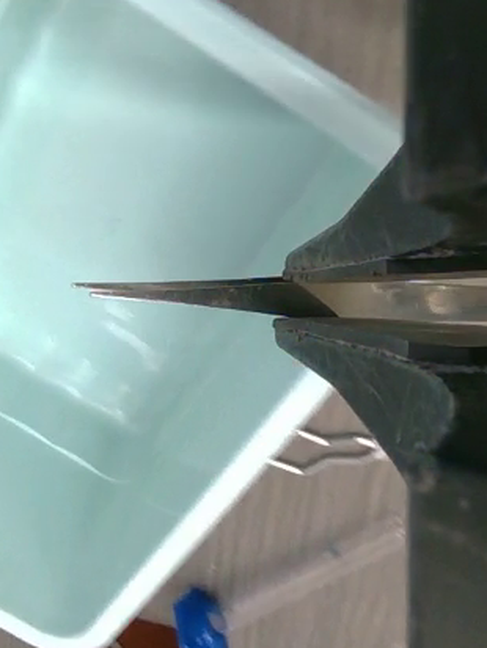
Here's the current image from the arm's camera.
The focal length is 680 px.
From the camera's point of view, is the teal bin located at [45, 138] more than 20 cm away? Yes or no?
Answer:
yes
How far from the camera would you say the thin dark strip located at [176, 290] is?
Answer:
15.0 cm
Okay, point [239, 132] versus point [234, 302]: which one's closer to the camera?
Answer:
point [234, 302]
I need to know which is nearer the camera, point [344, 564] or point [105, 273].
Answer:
point [105, 273]
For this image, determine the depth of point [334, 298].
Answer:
14.0 cm
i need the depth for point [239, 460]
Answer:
25.7 cm
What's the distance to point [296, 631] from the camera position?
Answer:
51.0 cm
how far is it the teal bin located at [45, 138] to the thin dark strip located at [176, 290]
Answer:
24.6 cm
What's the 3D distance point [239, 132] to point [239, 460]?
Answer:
17.2 cm
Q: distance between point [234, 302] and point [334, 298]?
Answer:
2.3 cm
